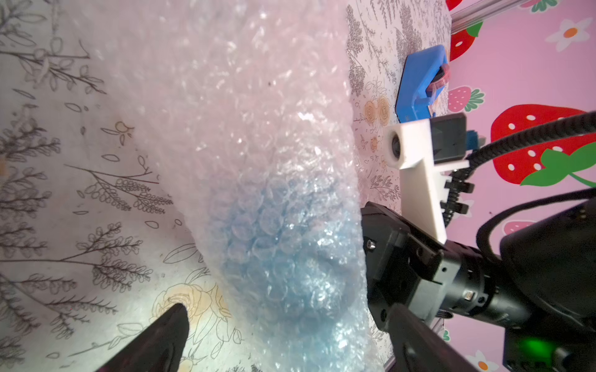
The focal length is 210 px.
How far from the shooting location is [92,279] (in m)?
0.100

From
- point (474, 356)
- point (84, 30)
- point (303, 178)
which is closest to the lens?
point (303, 178)

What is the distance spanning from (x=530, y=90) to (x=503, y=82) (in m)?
0.055

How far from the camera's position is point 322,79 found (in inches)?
2.54

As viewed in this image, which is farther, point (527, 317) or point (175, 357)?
point (527, 317)

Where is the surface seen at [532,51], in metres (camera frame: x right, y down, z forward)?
(0.557, -0.302, 0.482)

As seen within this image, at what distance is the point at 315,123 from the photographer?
69 mm

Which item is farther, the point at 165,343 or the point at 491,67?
the point at 491,67

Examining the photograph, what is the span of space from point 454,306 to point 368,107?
214mm

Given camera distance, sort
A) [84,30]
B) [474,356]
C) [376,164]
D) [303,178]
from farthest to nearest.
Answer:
[474,356]
[376,164]
[84,30]
[303,178]

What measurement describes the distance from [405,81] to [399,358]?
35.0 cm

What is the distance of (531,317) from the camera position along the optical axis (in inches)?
5.70

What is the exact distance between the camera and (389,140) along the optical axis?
16.3 centimetres

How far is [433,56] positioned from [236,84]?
0.368 m

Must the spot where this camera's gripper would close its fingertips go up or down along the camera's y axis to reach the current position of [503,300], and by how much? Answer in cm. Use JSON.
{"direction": "down", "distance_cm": 2.4}

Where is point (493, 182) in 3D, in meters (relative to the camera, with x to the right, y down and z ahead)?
(0.516, -0.020, 0.532)

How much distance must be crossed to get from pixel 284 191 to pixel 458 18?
31.50 inches

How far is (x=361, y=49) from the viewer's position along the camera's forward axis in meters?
0.252

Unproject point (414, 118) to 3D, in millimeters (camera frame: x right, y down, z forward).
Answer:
(187, -104, 317)

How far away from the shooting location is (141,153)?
0.112m

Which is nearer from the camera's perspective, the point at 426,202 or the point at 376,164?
the point at 426,202

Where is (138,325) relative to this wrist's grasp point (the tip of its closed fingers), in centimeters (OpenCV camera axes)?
(-8.3, 1.8, 1.7)

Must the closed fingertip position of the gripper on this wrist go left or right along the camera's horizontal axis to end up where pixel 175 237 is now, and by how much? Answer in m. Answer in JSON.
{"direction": "left", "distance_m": 0.069}

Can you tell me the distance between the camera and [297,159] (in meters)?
0.071

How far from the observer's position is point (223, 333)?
0.144 m

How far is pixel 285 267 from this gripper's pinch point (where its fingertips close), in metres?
0.023

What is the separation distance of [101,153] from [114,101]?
0.025 m
